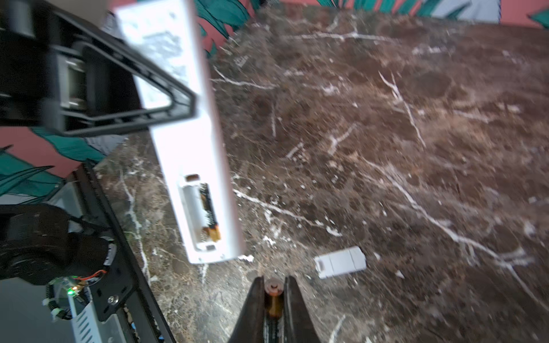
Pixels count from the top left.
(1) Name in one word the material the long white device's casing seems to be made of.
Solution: Plastic
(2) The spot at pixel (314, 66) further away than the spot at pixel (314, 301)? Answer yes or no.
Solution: Yes.
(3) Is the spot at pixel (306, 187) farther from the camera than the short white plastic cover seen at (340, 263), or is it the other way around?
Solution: The spot at pixel (306, 187).
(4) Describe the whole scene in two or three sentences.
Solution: A black robotic gripper on the left holds a long white device with an open battery compartment over a dark brown, marble-patterned surface. At the bottom edge, another black gripper holds a battery with a copper-coloured end, and a small white piece lies on the surface. Pink fabric with teal leaf shapes shows around the edges.
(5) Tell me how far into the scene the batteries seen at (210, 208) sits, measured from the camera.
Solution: 15.1 centimeters.
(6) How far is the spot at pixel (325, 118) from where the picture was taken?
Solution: 35.7 centimeters.
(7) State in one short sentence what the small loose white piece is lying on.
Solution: The small white piece is lying on the brown marble-patterned surface.
